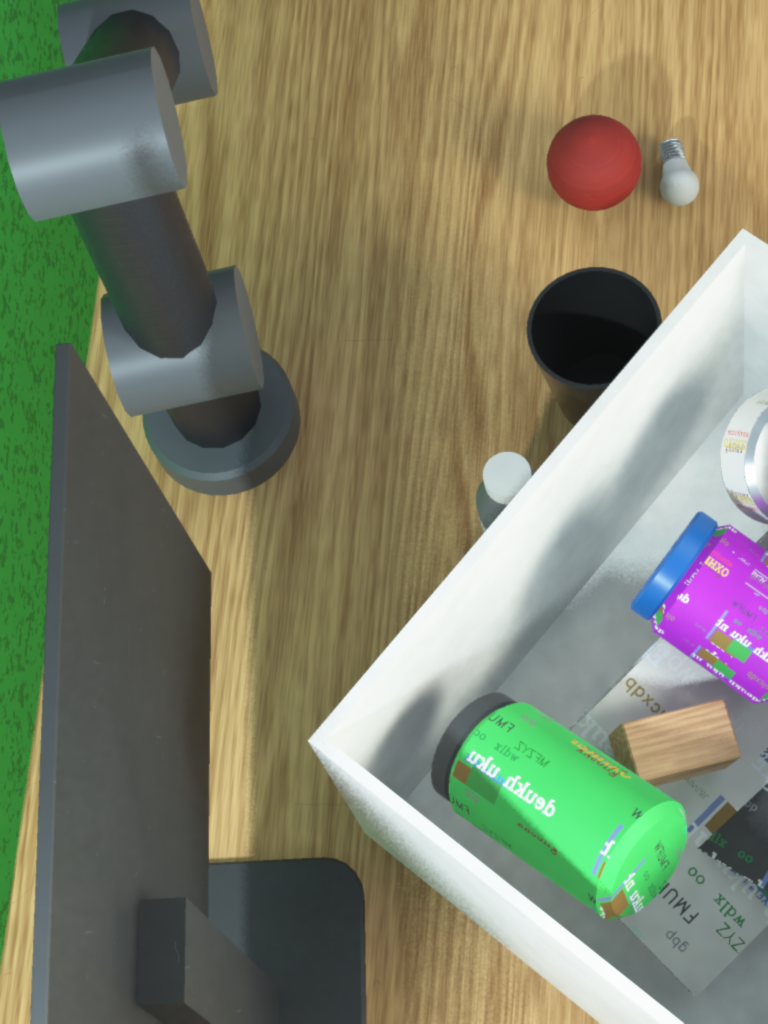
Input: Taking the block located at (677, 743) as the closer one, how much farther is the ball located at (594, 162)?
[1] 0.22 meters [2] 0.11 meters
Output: [1]
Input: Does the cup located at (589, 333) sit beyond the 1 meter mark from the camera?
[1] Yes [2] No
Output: [1]
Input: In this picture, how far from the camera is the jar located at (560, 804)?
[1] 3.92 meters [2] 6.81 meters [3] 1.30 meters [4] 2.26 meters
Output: [3]
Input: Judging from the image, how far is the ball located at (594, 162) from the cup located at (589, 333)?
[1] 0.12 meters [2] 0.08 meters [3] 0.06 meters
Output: [1]
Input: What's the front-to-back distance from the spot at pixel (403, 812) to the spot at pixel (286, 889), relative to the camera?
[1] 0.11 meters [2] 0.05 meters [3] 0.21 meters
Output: [3]
